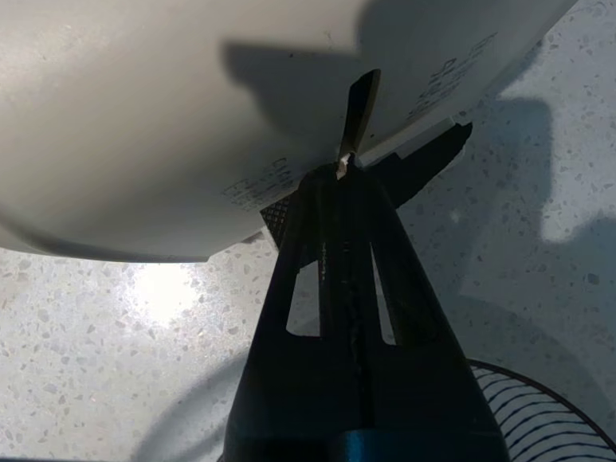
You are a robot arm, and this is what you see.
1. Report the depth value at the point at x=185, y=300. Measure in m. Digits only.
0.220
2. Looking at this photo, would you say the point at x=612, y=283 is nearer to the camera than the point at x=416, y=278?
no
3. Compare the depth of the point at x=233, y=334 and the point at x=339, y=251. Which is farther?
point at x=233, y=334
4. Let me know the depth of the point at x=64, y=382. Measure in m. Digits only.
0.219
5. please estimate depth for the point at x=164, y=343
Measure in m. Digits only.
0.220
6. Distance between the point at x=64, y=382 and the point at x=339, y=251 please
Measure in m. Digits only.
0.176
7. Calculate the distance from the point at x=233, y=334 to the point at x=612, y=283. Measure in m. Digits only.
0.166
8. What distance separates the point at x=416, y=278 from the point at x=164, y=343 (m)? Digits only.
0.156
